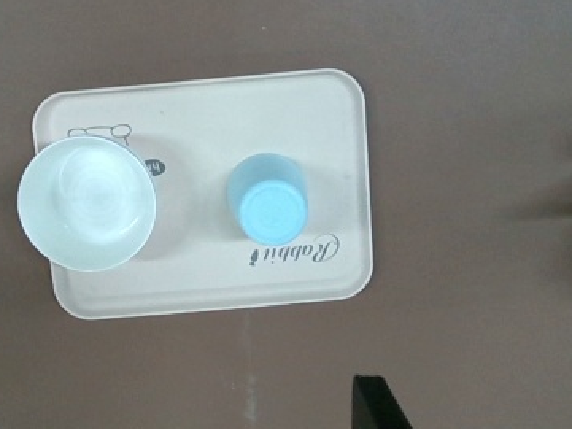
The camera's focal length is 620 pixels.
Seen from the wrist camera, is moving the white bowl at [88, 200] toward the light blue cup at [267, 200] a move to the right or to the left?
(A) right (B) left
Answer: A
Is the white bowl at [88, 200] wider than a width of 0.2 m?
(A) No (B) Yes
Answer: A
